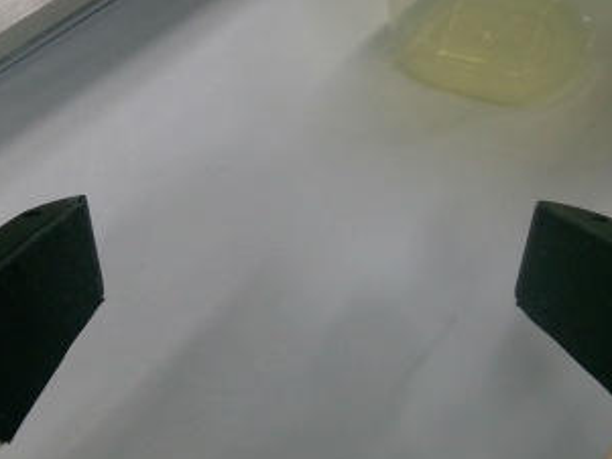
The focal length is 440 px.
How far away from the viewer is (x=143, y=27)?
0.640 feet

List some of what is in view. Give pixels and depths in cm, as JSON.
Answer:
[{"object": "tub", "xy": [499, 43], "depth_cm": 17.6}]

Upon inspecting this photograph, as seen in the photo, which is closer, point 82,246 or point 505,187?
point 82,246

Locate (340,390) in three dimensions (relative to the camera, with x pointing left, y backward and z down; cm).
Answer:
(-0.9, -11.8, 4.3)

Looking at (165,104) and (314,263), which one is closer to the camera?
(314,263)

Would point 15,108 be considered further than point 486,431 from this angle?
Yes

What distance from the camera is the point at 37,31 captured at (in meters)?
0.185

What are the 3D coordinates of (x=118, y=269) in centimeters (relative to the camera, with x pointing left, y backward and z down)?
(6.0, -13.8, 1.3)

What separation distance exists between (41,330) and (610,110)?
0.182 m

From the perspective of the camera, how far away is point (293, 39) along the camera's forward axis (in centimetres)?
18.5

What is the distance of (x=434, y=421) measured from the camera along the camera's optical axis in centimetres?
11.4

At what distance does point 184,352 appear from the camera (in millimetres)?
125

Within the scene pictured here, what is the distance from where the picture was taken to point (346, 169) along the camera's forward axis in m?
0.152

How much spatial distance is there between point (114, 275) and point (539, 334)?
126 millimetres

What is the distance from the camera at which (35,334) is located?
69mm

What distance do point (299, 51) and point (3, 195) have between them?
0.127 m

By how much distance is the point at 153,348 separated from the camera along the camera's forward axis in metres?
0.125

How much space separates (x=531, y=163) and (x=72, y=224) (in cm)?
13.8
